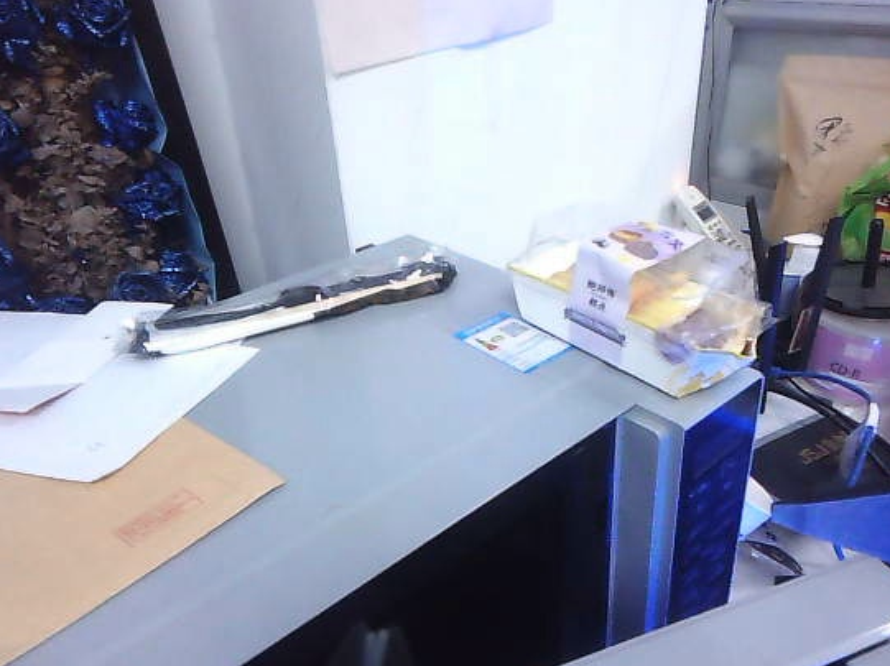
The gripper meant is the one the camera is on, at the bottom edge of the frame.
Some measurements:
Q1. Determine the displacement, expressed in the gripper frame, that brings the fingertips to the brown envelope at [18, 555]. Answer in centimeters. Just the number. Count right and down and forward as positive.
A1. -17, 15, 17

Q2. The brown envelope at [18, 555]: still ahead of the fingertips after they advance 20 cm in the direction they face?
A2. no

